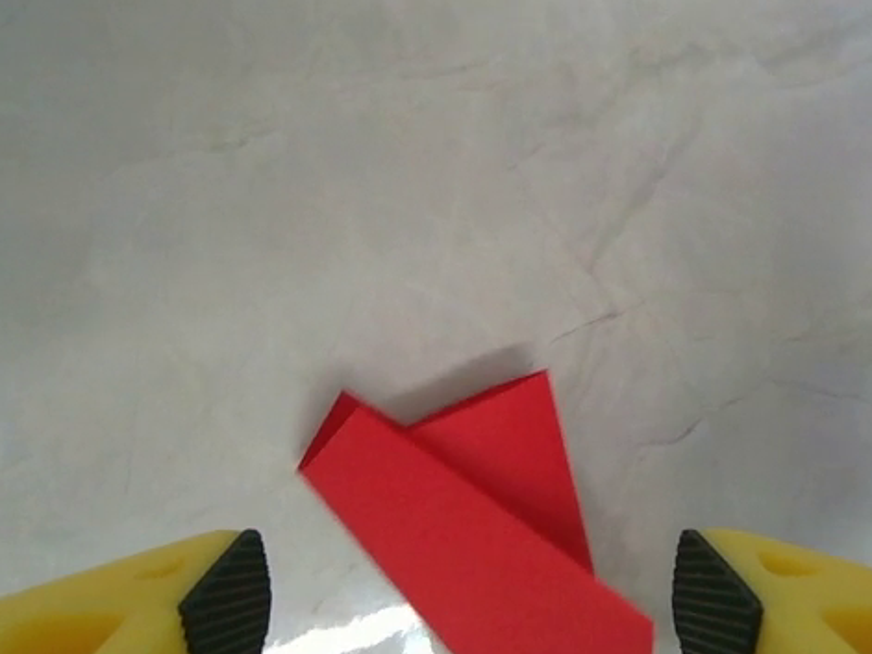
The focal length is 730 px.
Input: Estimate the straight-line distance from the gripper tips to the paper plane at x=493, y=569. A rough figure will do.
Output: About 11 cm straight-line.
